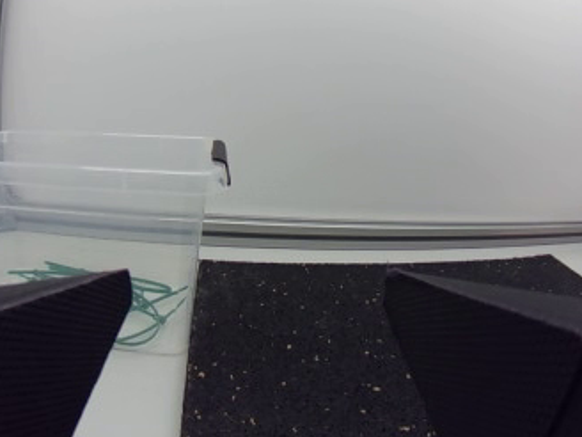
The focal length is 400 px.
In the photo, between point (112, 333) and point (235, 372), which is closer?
point (112, 333)

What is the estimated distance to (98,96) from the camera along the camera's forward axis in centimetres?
54.7

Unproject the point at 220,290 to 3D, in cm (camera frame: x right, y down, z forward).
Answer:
(-7.9, 8.3, 45.0)

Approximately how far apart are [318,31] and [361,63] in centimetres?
8.5

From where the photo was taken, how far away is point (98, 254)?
29.5 cm

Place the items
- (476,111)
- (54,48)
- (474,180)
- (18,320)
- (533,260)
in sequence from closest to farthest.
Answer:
(18,320) < (54,48) < (533,260) < (476,111) < (474,180)

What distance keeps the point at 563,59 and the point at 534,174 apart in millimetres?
254

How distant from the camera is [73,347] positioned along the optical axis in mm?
73

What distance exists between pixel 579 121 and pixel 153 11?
87.9cm

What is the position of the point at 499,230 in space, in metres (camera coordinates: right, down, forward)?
(0.395, 0.030, 0.691)

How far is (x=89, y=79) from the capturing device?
53.5 cm

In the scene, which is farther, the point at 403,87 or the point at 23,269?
the point at 403,87

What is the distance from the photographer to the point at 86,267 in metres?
0.298

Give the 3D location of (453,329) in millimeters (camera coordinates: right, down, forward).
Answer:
(34, 23, 77)

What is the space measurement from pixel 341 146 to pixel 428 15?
10.78 inches

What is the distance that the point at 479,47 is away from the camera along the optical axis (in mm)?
620

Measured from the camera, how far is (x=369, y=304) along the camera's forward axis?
45.0 centimetres

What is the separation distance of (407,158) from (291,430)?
0.513 metres

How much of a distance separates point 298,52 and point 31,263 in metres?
0.474

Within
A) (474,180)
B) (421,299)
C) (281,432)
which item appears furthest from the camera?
(474,180)

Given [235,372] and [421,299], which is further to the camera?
[235,372]

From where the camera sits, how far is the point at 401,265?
0.558 meters

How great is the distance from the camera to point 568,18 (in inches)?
24.75
